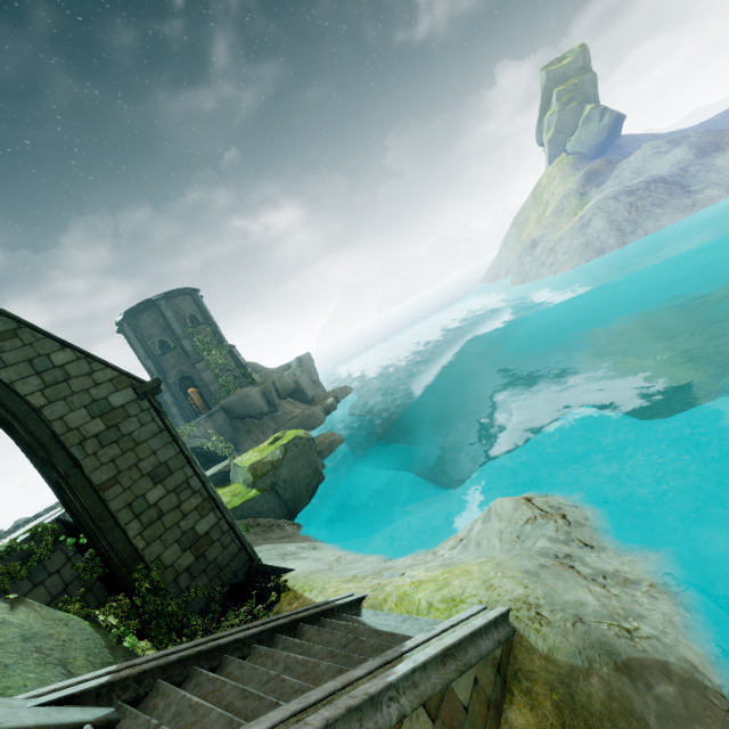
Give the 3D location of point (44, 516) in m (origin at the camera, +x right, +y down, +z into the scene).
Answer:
(-11.59, 5.51, 13.22)

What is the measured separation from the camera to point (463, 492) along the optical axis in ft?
37.4

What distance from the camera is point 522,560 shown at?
584 centimetres

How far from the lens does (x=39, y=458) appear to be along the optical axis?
659 centimetres

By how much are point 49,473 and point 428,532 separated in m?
8.75

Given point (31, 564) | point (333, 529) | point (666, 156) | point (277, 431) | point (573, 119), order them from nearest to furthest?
point (31, 564), point (333, 529), point (277, 431), point (666, 156), point (573, 119)

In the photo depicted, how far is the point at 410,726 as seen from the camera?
299 cm

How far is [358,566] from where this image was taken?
894cm

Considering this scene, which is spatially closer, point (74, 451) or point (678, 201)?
point (74, 451)

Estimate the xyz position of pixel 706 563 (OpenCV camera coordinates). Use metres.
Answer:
(5.47, 3.18, 5.82)

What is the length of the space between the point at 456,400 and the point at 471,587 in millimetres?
34182

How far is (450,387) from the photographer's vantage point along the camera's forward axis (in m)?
43.4

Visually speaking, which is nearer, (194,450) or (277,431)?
(194,450)

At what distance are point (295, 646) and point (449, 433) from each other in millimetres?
31153

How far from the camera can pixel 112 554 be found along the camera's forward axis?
688 cm

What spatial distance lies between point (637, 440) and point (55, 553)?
530 inches

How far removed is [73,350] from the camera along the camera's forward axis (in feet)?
24.1

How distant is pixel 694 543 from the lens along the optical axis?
6.17 meters

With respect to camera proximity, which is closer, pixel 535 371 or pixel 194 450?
pixel 194 450

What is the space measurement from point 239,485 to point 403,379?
5025 centimetres

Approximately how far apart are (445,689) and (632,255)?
122ft

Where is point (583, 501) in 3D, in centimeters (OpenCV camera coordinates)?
(476, 298, 792)

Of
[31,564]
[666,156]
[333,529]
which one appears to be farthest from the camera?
[666,156]
